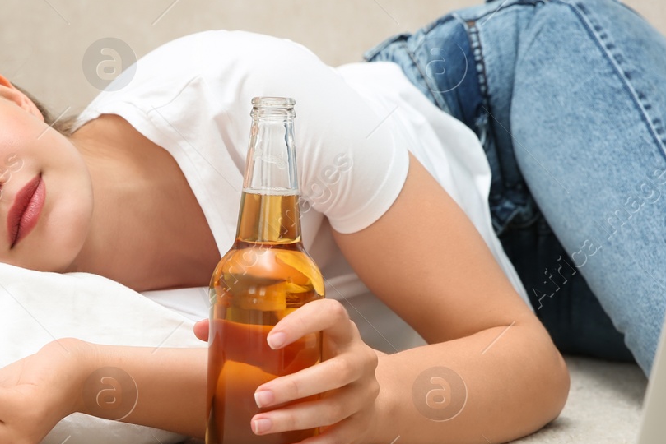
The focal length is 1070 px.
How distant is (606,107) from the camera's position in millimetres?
1131

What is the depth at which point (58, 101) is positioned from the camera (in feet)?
6.11

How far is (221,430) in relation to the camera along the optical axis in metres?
0.69

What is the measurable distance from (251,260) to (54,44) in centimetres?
131

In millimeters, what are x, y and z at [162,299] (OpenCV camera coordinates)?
(-161, 74, 1009)

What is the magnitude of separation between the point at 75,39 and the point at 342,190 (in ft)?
3.46

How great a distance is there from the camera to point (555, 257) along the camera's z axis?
1330 mm

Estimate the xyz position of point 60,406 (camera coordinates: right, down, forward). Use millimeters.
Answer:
(-186, 126, 722)

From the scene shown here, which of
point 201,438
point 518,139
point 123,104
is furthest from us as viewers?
point 518,139

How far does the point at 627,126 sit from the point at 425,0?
742mm

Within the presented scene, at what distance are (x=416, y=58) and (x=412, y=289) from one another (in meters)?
0.46

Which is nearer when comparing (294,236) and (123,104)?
(294,236)

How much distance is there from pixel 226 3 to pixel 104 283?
1020mm

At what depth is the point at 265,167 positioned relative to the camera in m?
0.67

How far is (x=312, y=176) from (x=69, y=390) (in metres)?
0.32

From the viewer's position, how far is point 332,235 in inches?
43.0

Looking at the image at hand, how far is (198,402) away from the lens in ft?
2.64

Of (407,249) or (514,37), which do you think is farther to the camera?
(514,37)

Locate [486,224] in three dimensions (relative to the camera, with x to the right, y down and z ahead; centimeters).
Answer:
(17, 0, 117)

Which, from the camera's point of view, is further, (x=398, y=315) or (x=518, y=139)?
(x=518, y=139)

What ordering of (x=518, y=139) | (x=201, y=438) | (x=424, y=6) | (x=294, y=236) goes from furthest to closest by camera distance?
1. (x=424, y=6)
2. (x=518, y=139)
3. (x=201, y=438)
4. (x=294, y=236)

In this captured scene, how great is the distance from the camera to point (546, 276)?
52.6 inches

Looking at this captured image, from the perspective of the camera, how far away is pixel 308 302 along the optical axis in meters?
0.67
